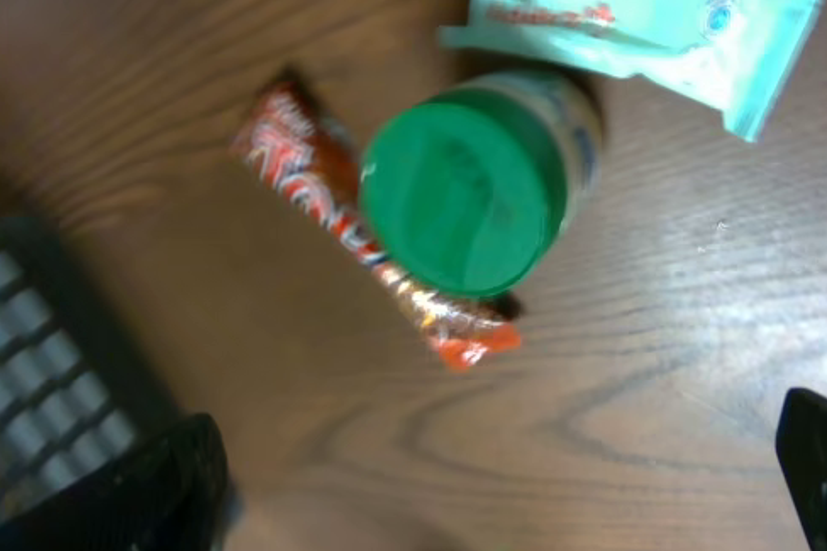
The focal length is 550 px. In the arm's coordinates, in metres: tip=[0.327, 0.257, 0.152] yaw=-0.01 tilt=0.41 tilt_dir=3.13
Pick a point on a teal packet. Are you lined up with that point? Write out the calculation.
Teal packet: pixel (690, 16)
Spot straight below the gripper: (646, 184)
Error right in the image ≈ 0.011 m
Error up in the image ≈ 0.067 m
Image right, in the arm's axes = (cos(yaw), sin(yaw)) = (cos(-0.01), sin(-0.01)) = (1.000, -0.010)
Image up, in the arm's axes = (-sin(yaw), cos(yaw)) = (0.010, 1.000)
Move = error right × image right + error up × image up = 0.011 × (1.000, -0.010) + 0.067 × (0.010, 1.000) = (0.012, 0.067) m
Target = tip + move = (0.327, 0.257) + (0.012, 0.067) = (0.339, 0.324) m
Distance to move = √(0.012² + 0.067²) = 0.068 m
Lined up (within 0.02 m)? 0.068 ≥ 0.02, so no
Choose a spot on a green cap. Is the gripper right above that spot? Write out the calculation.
Green cap: pixel (465, 185)
Spot straight below the gripper: (646, 184)
Error right in the image ≈ -0.043 m
Error up in the image ≈ 0.019 m
Image right, in the arm's axes = (cos(yaw), sin(yaw)) = (cos(-0.01), sin(-0.01)) = (1.000, -0.010)
Image up, in the arm's axes = (-sin(yaw), cos(yaw)) = (0.010, 1.000)
Move = error right × image right + error up × image up = -0.043 × (1.000, -0.010) + 0.019 × (0.010, 1.000) = (-0.043, 0.019) m
Target = tip + move = (0.327, 0.257) + (-0.043, 0.019) = (0.284, 0.276) m
Distance to move = √((-0.043)² + 0.019²) = 0.047 m
Lined up (within 0.02 m)? 0.047 ≥ 0.02, so no
